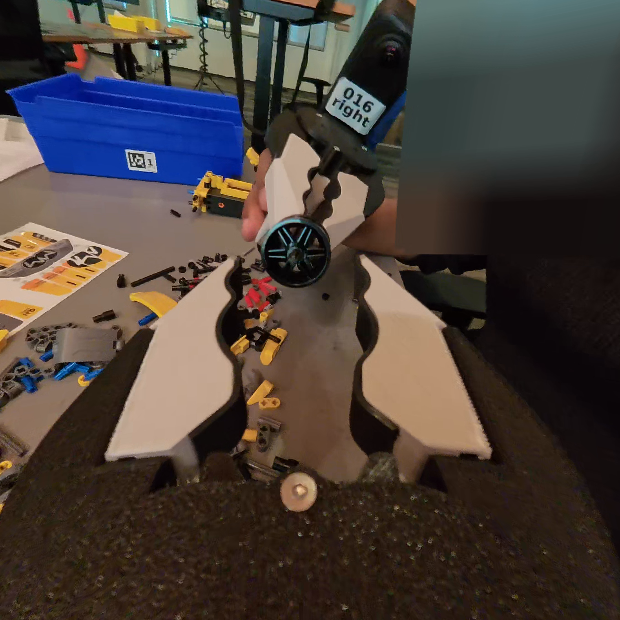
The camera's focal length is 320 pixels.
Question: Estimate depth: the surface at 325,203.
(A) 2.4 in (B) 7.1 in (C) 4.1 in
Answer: B

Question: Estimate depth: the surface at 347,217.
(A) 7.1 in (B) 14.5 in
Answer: A

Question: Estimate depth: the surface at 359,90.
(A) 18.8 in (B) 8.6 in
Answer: B

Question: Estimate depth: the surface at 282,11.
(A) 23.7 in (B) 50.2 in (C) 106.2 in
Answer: B

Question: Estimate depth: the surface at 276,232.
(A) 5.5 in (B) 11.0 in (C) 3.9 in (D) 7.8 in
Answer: A

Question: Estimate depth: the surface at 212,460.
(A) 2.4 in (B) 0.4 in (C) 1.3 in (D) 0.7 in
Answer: A

